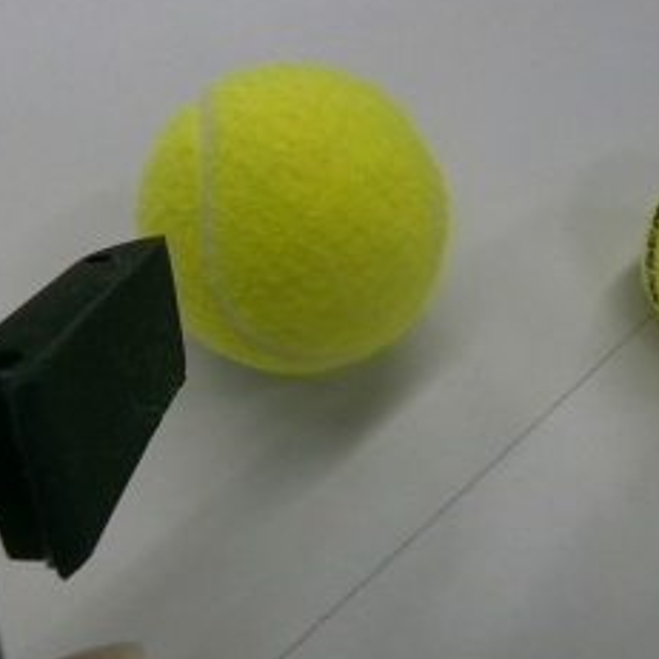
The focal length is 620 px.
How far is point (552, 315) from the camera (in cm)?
17.6
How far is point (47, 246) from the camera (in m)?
0.162
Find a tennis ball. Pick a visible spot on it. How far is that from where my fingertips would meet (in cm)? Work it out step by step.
Where the fingertips would meet: pixel (432, 295), depth ≈ 10.8 cm
Tennis ball: pixel (292, 198), depth ≈ 10.6 cm
Ahead = object depth − fingertip depth = 10.6 − 10.8 = -0.2 cm
Right of the fingertips ≈ -2.4 cm
Down from the fingertips ≈ -1.7 cm
Distance = √(ahead² + right² + down²) = √((-0.2)² + (-2.4)² + (-1.7)²) = 2.9 cm
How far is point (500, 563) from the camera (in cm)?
14.0
